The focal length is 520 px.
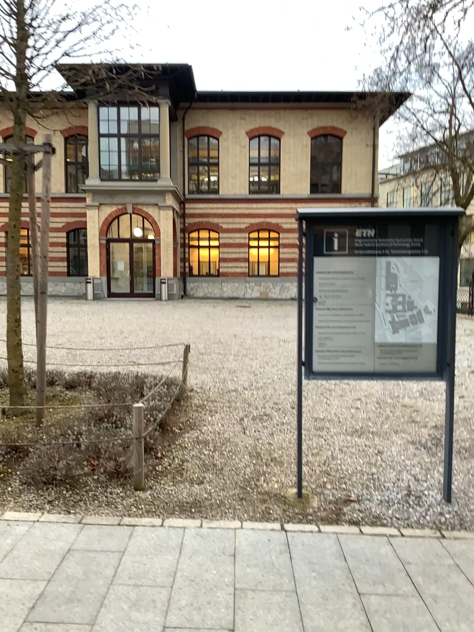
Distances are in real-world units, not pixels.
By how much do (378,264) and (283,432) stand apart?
6.54 ft

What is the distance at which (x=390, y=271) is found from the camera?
11.7 ft

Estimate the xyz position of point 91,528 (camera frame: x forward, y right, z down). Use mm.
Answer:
(3066, -848, 1285)

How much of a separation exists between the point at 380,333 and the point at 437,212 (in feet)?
2.90

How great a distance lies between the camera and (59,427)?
4.34 metres

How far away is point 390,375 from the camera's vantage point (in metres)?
3.56

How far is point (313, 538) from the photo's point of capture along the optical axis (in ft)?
10.0

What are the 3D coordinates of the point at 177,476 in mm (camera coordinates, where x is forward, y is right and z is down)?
(3883, -432, 1242)

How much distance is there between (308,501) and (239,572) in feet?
3.42

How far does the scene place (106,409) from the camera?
4.83m

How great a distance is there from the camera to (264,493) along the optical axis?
12.0 feet

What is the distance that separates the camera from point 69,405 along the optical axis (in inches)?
191

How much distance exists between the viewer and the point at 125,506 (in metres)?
3.36

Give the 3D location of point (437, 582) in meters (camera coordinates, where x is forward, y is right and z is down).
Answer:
(2.63, 1.01, 1.37)

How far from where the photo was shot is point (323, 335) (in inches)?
142

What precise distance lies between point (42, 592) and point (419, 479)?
2726 millimetres

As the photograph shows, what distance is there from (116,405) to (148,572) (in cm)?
248

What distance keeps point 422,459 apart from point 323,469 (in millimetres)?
840
